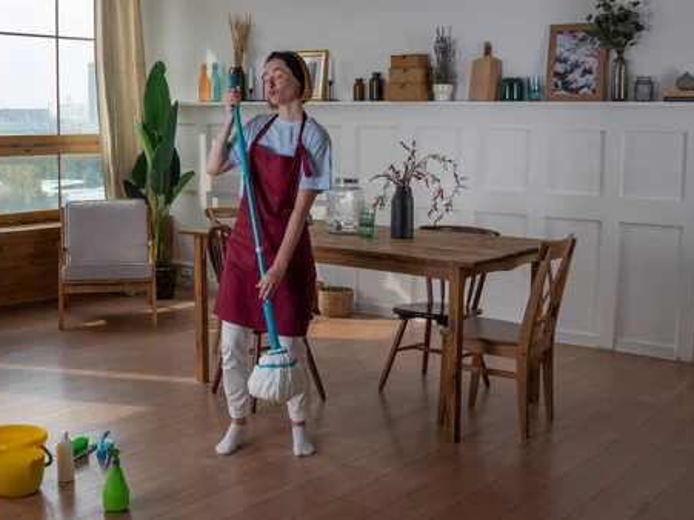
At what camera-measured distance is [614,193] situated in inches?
237

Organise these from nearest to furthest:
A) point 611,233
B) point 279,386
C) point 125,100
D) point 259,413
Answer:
point 279,386
point 259,413
point 611,233
point 125,100

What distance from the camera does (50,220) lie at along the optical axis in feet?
24.6

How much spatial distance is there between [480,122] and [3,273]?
126 inches

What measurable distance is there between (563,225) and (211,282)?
113 inches

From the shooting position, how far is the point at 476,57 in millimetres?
6511

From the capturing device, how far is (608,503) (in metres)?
3.74

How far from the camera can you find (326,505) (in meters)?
3.65

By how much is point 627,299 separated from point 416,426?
2013 millimetres

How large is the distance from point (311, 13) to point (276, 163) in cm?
351

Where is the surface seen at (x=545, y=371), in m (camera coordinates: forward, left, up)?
(4.65, -0.86, -0.48)

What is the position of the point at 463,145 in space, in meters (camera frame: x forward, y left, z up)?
(6.54, -0.71, 0.70)

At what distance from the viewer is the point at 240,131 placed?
401 cm

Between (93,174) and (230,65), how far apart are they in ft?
4.23

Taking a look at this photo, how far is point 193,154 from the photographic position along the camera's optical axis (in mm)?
7930

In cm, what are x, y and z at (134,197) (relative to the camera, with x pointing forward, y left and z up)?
(748, 149, 44)

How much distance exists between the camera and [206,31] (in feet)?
25.7

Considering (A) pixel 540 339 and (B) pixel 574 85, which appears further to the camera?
(B) pixel 574 85

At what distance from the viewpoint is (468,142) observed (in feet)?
21.4

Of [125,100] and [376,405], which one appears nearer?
[376,405]

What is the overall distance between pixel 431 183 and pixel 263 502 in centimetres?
336

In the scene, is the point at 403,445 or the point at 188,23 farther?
the point at 188,23

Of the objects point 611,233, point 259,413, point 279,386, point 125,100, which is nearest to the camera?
point 279,386
